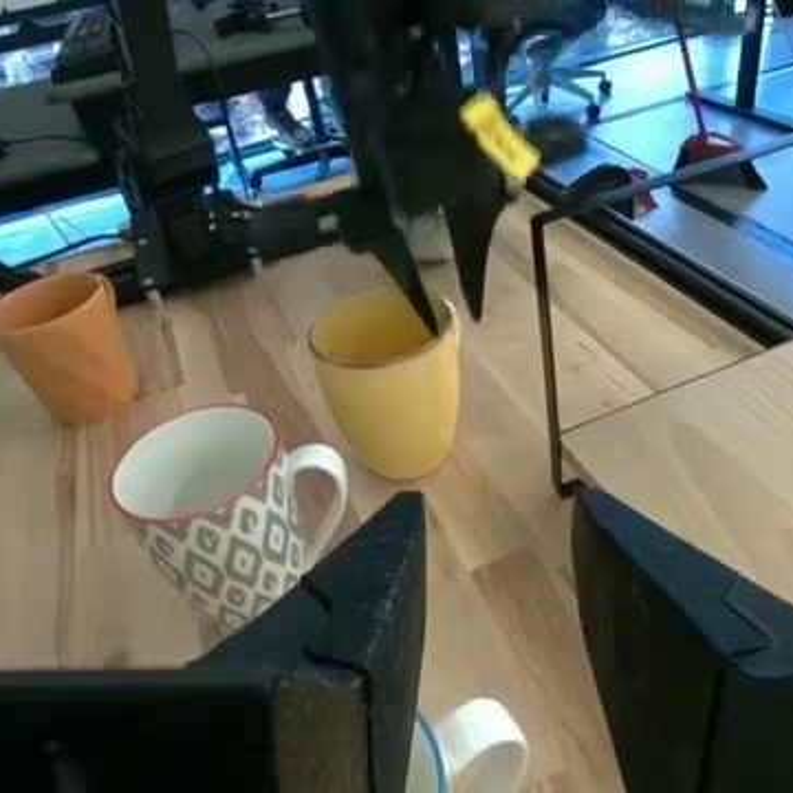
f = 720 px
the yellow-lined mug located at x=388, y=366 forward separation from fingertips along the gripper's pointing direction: 28.2cm.
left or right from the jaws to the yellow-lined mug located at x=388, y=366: Left.
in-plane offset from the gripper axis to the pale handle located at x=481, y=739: Right 0.5cm; down 13.0cm.
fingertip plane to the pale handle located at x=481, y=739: 8.2cm.
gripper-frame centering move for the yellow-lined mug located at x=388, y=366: Left 3.6cm; down 6.8cm.
